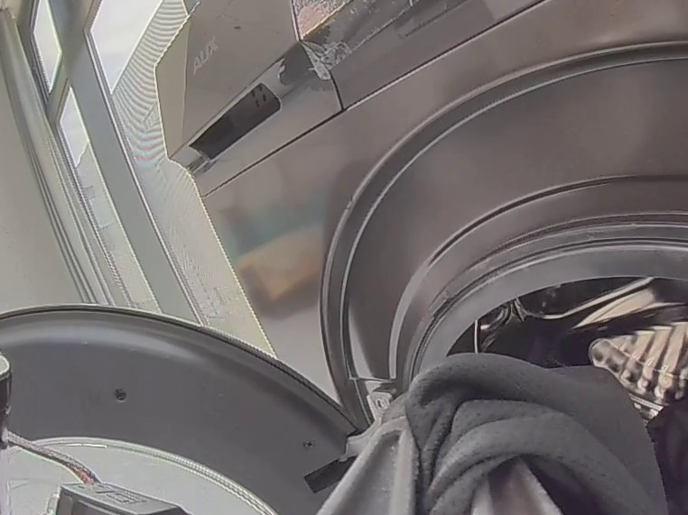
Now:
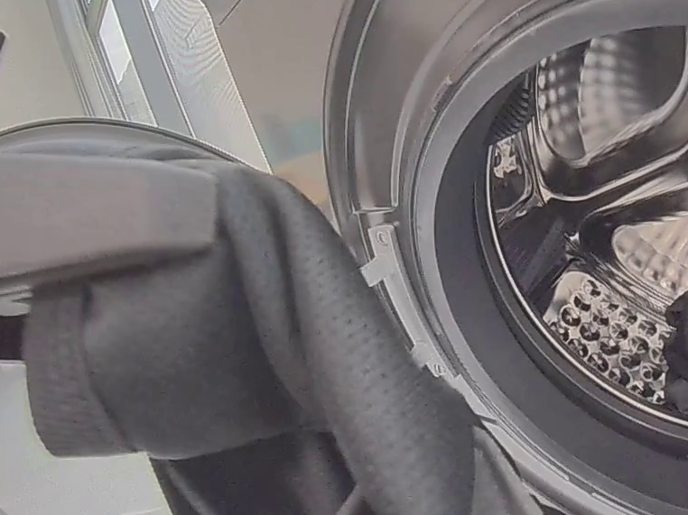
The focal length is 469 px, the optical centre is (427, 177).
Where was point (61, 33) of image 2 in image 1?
[22, 122]
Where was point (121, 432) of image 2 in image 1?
moved
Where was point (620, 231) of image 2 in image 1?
[596, 344]
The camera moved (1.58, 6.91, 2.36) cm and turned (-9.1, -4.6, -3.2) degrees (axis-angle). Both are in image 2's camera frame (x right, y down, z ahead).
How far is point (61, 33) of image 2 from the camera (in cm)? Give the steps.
Same point in image 1: (22, 122)
Lens distortion: too large to triangulate
Depth by eye: about 303.0 cm
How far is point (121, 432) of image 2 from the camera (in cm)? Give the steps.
Same point in image 1: it moved, so can't triangulate
Depth by eye: about 6.0 cm
